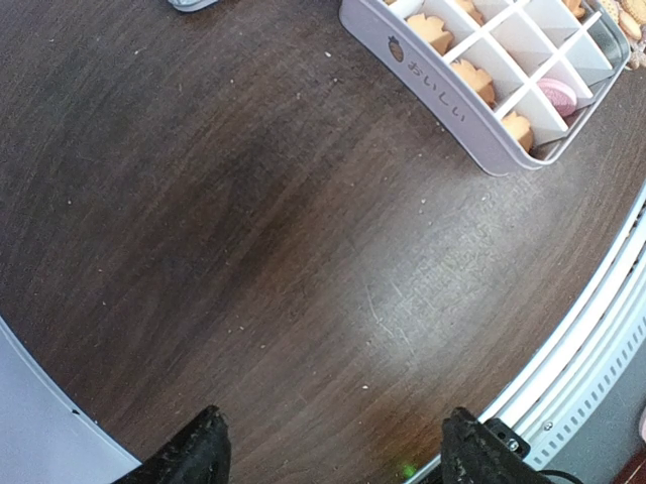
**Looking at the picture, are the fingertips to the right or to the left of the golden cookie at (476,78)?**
left

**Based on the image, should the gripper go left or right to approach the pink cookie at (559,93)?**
right

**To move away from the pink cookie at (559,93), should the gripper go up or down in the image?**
down

